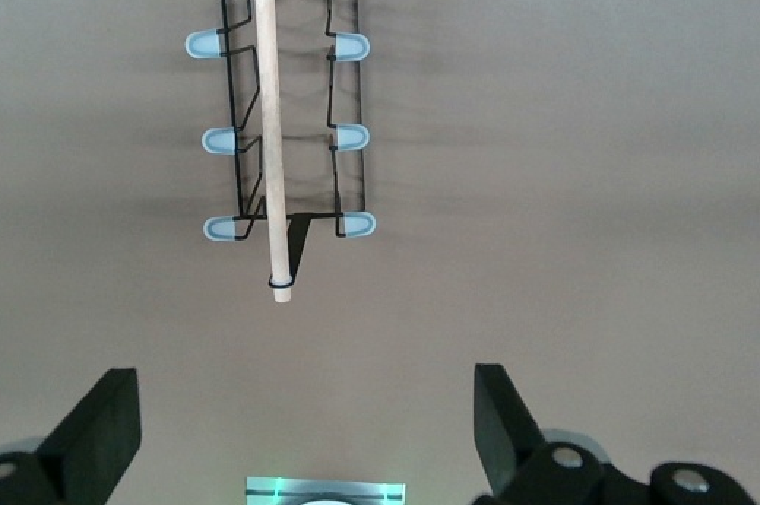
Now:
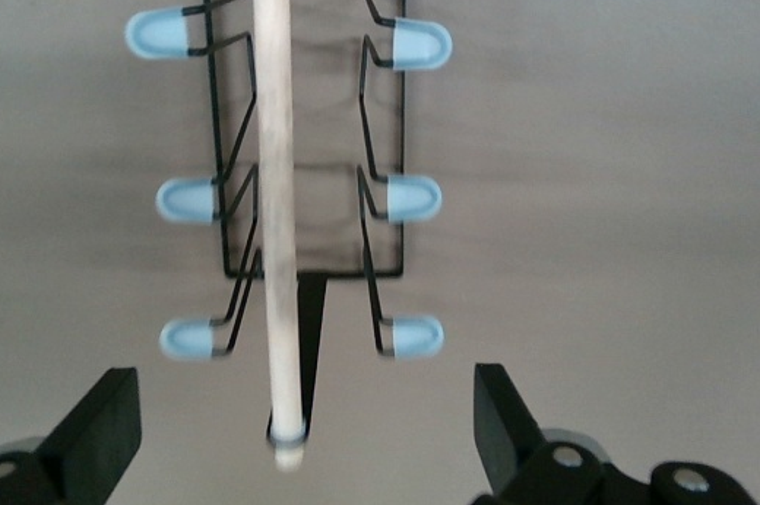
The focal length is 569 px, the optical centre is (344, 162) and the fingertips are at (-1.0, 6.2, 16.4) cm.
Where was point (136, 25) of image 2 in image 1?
[189, 42]
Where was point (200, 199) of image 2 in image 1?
[227, 140]
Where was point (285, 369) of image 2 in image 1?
[278, 235]
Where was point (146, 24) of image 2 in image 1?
[195, 40]
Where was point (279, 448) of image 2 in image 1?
[276, 290]
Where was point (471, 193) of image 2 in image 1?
[411, 153]
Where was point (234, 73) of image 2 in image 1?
[244, 73]
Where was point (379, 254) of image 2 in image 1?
[348, 200]
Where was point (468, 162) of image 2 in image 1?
[407, 132]
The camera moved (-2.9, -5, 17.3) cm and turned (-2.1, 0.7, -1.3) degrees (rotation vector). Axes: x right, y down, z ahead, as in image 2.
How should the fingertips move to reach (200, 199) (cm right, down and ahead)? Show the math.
In image 1: (227, 140)
Lens distortion: small
Corrected for the turn = (227, 140) rotated by (2.1, -0.7, 1.3) degrees = (220, 116)
Parallax in y = 116 - 199 = -83 px
Pixels from centre = 116 - 162 = -46 px
Depth = (focal length × move down - pixels from centre × move ahead) / parallax = (569 × (-5) - (-46) × 17.3) / (-83) = (-2845 - (-795.8)) / (-83) = -2049.2 / (-83) = 24.7 cm
Right of the camera = (x - centre x) × depth / focal length = (200 - 344) × 24.7 / 569 = -6.3 cm
Down from the camera = (y - centre y) × depth / focal length = (199 - 162) × 24.7 / 569 = 1.6 cm
From the fingertips = (right, down, depth) - fingertips = (-6.3, 1.6, 24.7) - (-1.0, 6.2, 16.4) = (-5.3, -4.6, 8.3) cm
Between the fingers? no
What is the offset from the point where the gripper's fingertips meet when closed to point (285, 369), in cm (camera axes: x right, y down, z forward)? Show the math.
In image 1: (278, 235)
Lens distortion: small
Corrected for the turn = (278, 235) rotated by (2.1, -0.7, 1.3) degrees = (270, 212)
Parallax in y = 212 - 369 = -157 px
Pixels from centre = 212 - 162 = 50 px
Depth = (focal length × move down - pixels from centre × move ahead) / parallax = (569 × (-5) - 50 × 17.3) / (-157) = (-2845 - 865) / (-157) = -3710 / (-157) = 23.6 cm
Right of the camera = (x - centre x) × depth / focal length = (285 - 344) × 23.6 / 569 = -2.4 cm
Down from the camera = (y - centre y) × depth / focal length = (369 - 162) × 23.6 / 569 = 8.6 cm
From the fingertips = (right, down, depth) - fingertips = (-2.4, 8.6, 23.6) - (-1.0, 6.2, 16.4) = (-1.4, 2.4, 7.2) cm
Between the fingers? no
